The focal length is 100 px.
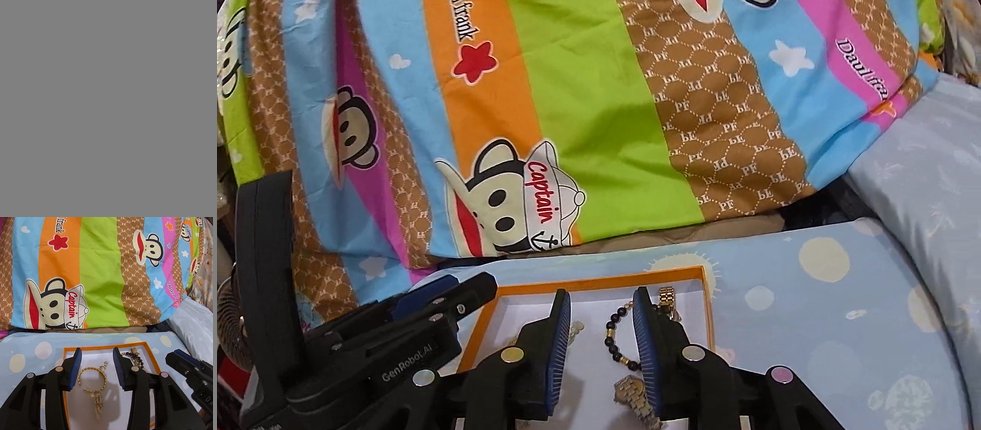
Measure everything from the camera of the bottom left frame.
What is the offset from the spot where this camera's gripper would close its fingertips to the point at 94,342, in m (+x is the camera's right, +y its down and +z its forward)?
(-0.018, 0.015, 0.131)

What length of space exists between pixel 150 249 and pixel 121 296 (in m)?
0.306

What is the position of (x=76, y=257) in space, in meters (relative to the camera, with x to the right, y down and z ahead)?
(-0.089, -0.213, 0.262)

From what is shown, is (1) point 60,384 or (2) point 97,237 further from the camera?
(2) point 97,237

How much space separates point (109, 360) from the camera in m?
0.229

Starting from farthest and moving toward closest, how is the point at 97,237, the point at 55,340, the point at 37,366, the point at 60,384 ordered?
1. the point at 97,237
2. the point at 55,340
3. the point at 37,366
4. the point at 60,384

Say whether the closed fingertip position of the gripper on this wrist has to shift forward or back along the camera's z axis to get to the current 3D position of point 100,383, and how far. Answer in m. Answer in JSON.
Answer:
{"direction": "forward", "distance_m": 0.054}

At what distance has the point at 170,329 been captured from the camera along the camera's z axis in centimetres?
38.7

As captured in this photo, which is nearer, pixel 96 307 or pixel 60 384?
pixel 60 384

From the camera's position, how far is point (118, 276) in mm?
322

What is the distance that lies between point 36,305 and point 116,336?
10.14 inches

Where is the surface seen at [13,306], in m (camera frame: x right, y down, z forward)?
(-0.308, -0.059, 0.225)

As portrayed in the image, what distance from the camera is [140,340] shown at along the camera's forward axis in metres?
0.292

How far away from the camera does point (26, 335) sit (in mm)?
230

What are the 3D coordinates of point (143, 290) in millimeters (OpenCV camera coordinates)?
(155, -134, 375)

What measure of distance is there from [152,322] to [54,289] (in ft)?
1.205

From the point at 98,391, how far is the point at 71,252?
0.384 m

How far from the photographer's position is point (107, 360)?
0.228 meters

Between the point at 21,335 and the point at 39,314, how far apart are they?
9.0cm

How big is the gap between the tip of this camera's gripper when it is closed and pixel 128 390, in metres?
0.073

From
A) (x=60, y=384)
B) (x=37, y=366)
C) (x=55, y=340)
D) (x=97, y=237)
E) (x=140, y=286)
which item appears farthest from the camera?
(x=140, y=286)

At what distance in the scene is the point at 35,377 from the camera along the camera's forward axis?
0.059 m

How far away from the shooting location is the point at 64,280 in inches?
10.61

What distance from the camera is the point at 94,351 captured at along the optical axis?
227 millimetres

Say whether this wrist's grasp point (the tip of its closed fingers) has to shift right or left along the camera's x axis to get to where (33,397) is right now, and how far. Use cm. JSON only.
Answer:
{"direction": "left", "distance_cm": 3.5}

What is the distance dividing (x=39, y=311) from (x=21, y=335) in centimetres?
9.9

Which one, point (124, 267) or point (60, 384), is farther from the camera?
point (124, 267)
